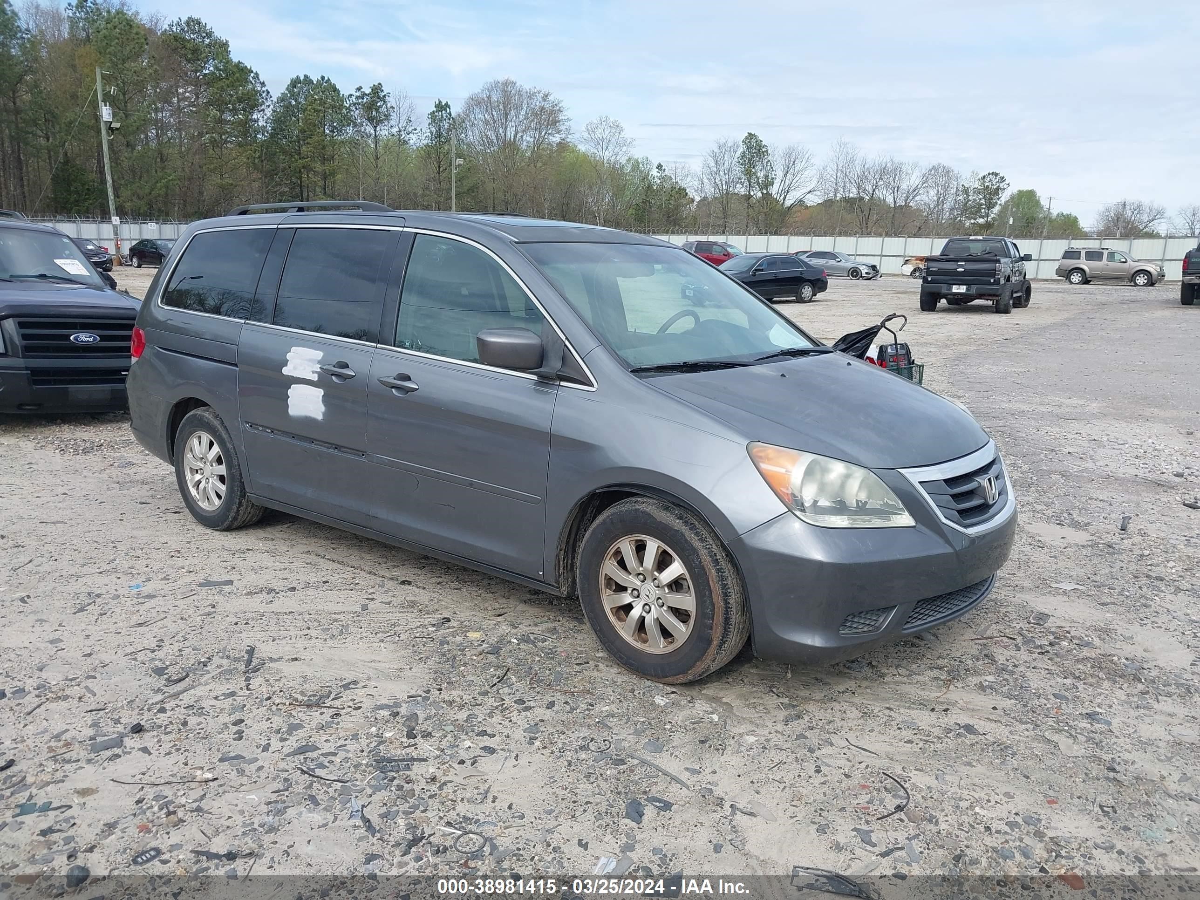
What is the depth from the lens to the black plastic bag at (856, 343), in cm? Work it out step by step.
Opposite edges: (831, 346), (880, 330)
Actual size across the line of sight: about 36.2 cm
Apparent size = sqrt((880 - 831)^2 + (346 - 330)^2) = 52 px
Focal length: about 940 px
Distance from the camera = focal length * actual size / apparent size = 940 * 36.2 / 52 = 654.4 cm
